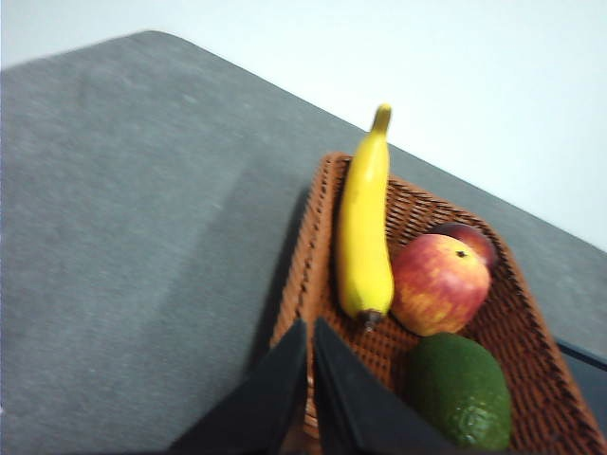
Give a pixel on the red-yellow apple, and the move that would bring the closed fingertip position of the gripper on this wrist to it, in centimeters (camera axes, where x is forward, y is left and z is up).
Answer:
(438, 282), offset (17.4, -8.7, -0.8)

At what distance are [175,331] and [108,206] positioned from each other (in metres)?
0.12

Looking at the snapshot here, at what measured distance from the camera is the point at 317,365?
4.07 inches

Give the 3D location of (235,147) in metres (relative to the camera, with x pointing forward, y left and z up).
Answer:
(0.472, 0.082, 0.089)

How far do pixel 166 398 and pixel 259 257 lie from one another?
0.14 meters

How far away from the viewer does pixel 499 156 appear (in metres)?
0.76

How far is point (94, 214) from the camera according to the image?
294mm

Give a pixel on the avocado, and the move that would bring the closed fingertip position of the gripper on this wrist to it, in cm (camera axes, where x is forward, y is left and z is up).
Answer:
(462, 391), offset (10.6, -7.9, -5.7)

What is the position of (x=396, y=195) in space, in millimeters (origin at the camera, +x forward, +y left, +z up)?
(431, -86, 32)

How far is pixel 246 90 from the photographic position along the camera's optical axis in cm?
63.4

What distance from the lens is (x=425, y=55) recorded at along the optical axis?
0.69 m

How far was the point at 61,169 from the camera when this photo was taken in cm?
31.6

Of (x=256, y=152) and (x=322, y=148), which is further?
(x=322, y=148)

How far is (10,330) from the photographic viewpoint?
20.7 centimetres

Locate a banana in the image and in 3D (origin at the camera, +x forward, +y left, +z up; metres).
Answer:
(365, 228), at (0.331, -0.042, -0.001)

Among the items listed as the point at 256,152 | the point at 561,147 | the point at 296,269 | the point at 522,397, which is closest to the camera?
the point at 296,269

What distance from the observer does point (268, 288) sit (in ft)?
1.02

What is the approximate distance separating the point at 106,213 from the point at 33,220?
0.04 meters

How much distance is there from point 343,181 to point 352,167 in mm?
17

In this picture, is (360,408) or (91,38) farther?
(91,38)
